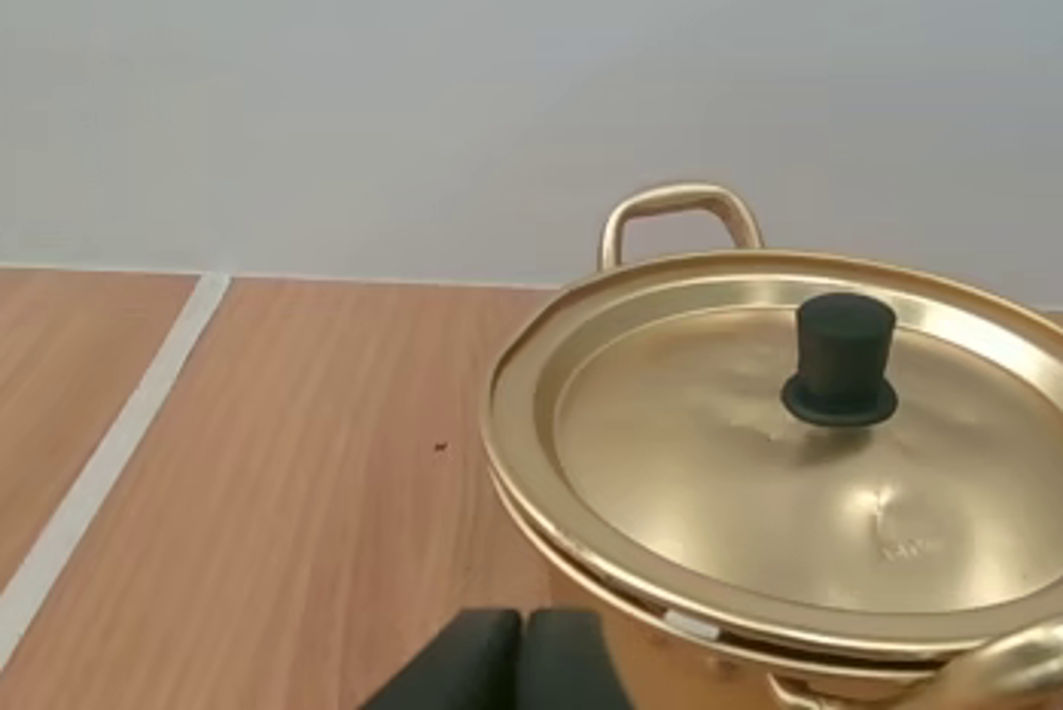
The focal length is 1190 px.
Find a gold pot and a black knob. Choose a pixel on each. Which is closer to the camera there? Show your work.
Gold pot: at (848, 553), depth ≈ 24.8 cm
Black knob: at (842, 358), depth ≈ 27.6 cm
Depths: 24.8 < 27.6
Closer to the camera: gold pot
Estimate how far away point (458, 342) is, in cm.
45.6
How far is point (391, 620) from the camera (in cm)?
32.3
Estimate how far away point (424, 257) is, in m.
0.488
